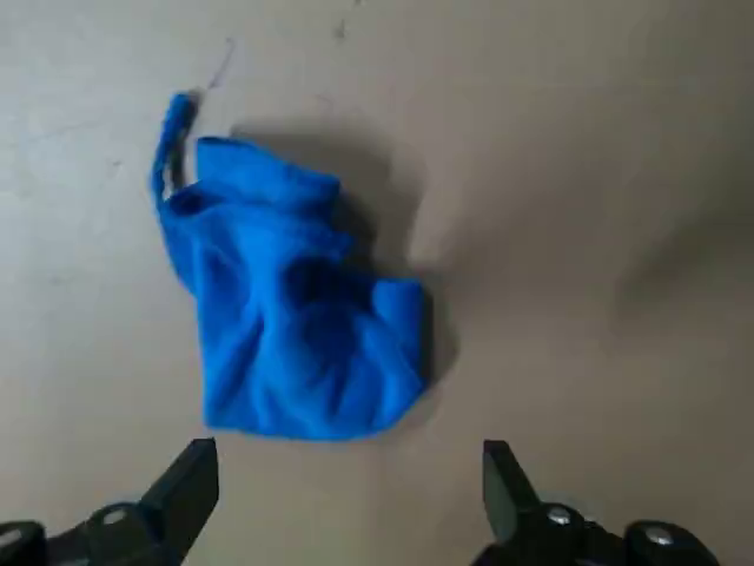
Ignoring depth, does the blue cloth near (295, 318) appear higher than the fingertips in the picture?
yes
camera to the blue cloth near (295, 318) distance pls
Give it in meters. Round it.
~0.17m
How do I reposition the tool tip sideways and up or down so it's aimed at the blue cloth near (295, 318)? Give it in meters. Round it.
left by 0.02m, then up by 0.04m
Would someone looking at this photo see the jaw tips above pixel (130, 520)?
yes
